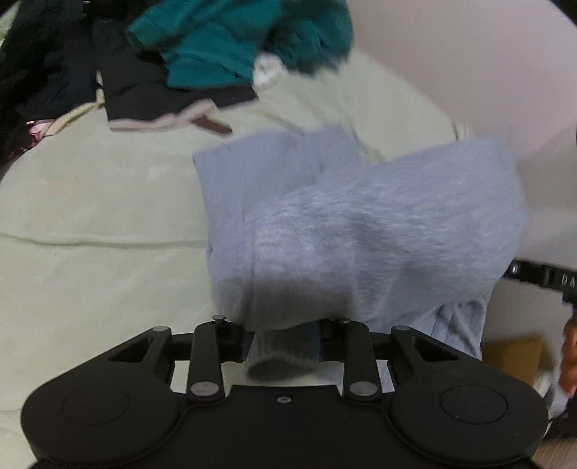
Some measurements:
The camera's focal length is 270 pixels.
camera to the spot at pixel (153, 210) distance pls
[centimeters]
32.4 cm.
Range to the spot at pixel (181, 312) in centimeters?
29.6 cm.
What's the camera depth reading for the spot at pixel (206, 130) in centimeters?
39.2 cm.
Is the spot at pixel (116, 373) less than 15 cm from the camera?
Yes.
How far is the spot at pixel (116, 373) from the spot at pixel (181, 312) in centimeters?
24.9 cm.
